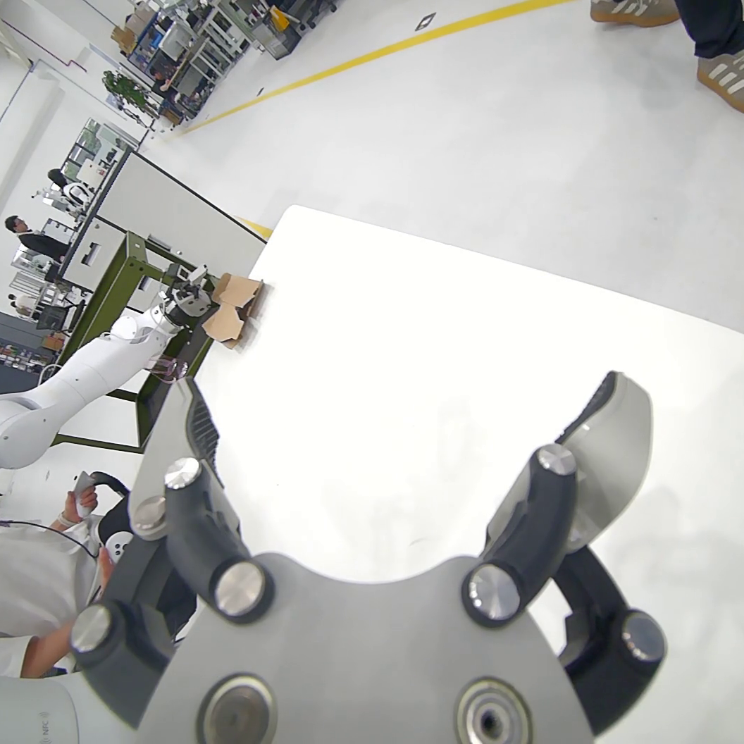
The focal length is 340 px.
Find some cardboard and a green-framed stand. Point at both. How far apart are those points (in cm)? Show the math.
Cardboard: pixel (237, 293), depth ~ 70.3 cm
Green-framed stand: pixel (129, 267), depth ~ 87.9 cm
Difference in the image plane ~ 38.9 cm
Depth difference = 87.9 - 70.3 = 17.6 cm
Distance = sqrt(difference in the image plane**2 + depth difference**2) = sqrt(38.9**2 + 17.6**2) = 42.7 cm
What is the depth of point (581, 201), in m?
1.00
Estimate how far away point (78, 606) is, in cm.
68.5
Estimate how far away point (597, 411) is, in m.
0.08
